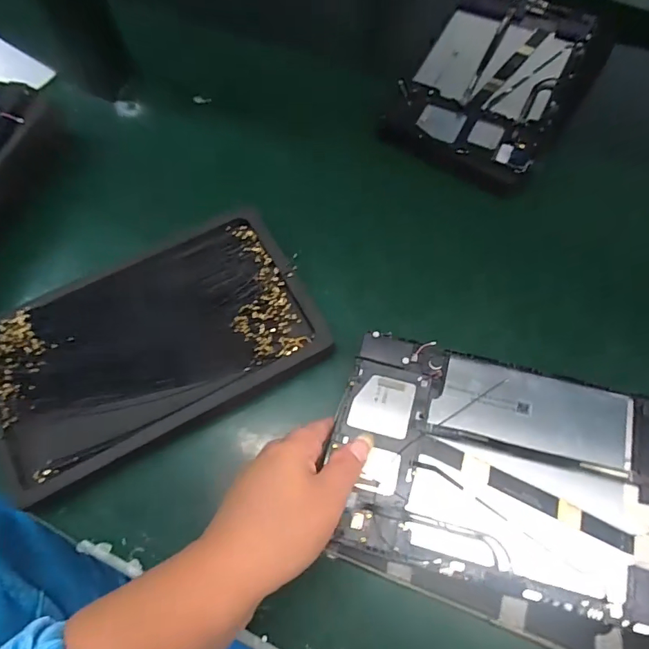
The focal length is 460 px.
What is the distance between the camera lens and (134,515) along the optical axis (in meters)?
0.318

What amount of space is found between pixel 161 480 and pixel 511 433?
24.9cm

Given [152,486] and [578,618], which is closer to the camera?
[578,618]

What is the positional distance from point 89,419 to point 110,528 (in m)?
0.080

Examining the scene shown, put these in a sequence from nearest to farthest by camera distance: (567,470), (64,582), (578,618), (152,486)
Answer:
1. (578,618)
2. (567,470)
3. (152,486)
4. (64,582)

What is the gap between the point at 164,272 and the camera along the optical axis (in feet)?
1.296

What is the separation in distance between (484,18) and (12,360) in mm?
561

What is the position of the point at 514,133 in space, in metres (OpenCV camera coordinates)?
(0.179, -0.178, 0.433)

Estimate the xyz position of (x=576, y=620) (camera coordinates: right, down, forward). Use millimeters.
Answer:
(151, 177, 253)

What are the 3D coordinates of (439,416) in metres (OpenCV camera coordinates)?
(0.081, 0.064, 0.311)

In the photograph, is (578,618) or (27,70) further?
(27,70)

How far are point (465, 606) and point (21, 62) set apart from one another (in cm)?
67.8

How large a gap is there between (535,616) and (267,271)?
1.007 feet

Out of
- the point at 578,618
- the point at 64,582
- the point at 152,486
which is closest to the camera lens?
the point at 578,618

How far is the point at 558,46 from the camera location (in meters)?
0.485

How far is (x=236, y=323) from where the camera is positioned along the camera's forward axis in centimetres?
36.5

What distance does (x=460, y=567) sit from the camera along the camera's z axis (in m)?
0.269

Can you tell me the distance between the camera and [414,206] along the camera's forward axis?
43.8 cm

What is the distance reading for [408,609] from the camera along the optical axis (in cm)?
28.6

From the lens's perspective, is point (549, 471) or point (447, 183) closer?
point (549, 471)

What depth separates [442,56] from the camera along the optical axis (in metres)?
0.485

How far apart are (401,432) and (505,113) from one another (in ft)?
1.088

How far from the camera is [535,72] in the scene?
469 millimetres
